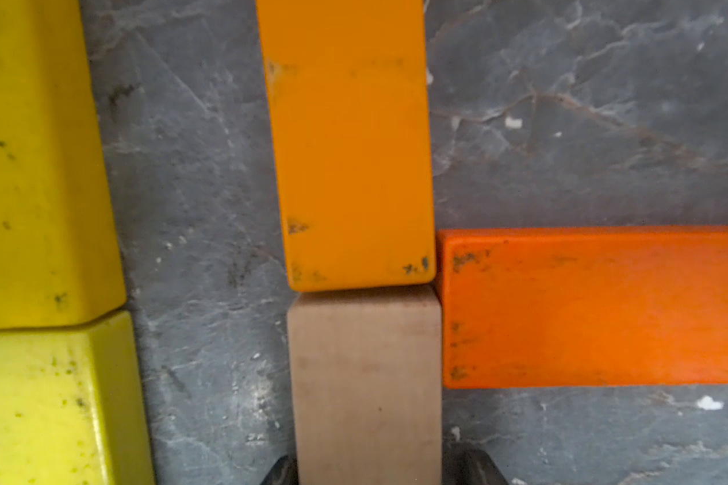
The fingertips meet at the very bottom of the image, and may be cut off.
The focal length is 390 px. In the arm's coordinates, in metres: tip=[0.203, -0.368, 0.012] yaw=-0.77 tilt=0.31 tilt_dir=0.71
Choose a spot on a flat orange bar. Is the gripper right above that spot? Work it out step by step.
Flat orange bar: pixel (675, 305)
Spot straight below the gripper: (378, 483)
Gap right in the picture ≈ 0.057 m
Gap up in the picture ≈ 0.047 m
Picture right, in the arm's axes = (cos(yaw), sin(yaw)) = (cos(-0.77), sin(-0.77)) = (0.718, -0.696)
Picture up, in the arm's axes = (-sin(yaw), cos(yaw)) = (0.696, 0.718)
Move = gap right × picture right + gap up × picture up = 0.057 × (0.718, -0.696) + 0.047 × (0.696, 0.718) = (0.074, -0.006) m
New position = tip + move = (0.203, -0.368) + (0.074, -0.006) = (0.277, -0.374) m
Distance to move = √(0.074² + (-0.006)²) = 0.074 m
Lined up (within 0.02 m)? 0.074 ≥ 0.02, so no
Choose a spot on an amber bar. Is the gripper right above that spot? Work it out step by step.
Amber bar: pixel (347, 114)
Spot straight below the gripper: (378, 483)
Gap right in the picture ≈ -0.006 m
Gap up in the picture ≈ 0.079 m
Picture right, in the arm's axes = (cos(yaw), sin(yaw)) = (cos(-0.77), sin(-0.77)) = (0.718, -0.696)
Picture up, in the arm's axes = (-sin(yaw), cos(yaw)) = (0.696, 0.718)
Move = gap right × picture right + gap up × picture up = -0.006 × (0.718, -0.696) + 0.079 × (0.696, 0.718) = (0.051, 0.061) m
New position = tip + move = (0.203, -0.368) + (0.051, 0.061) = (0.254, -0.307) m
Distance to move = √(0.051² + 0.061²) = 0.080 m
Lined up (within 0.02 m)? 0.080 ≥ 0.02, so no
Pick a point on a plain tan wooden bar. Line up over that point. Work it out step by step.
Plain tan wooden bar: pixel (368, 414)
Spot straight below the gripper: (378, 483)
Gap right in the picture ≈ -0.002 m
Gap up in the picture ≈ 0.026 m
Picture right, in the arm's axes = (cos(yaw), sin(yaw)) = (cos(-0.77), sin(-0.77)) = (0.718, -0.696)
Picture up, in the arm's axes = (-sin(yaw), cos(yaw)) = (0.696, 0.718)
Move = gap right × picture right + gap up × picture up = -0.002 × (0.718, -0.696) + 0.026 × (0.696, 0.718) = (0.017, 0.020) m
New position = tip + move = (0.203, -0.368) + (0.017, 0.020) = (0.220, -0.348) m
Distance to move = √(0.017² + 0.020²) = 0.026 m
Lined up before the move (within 0.02 m)? 0.026 ≥ 0.02, so no
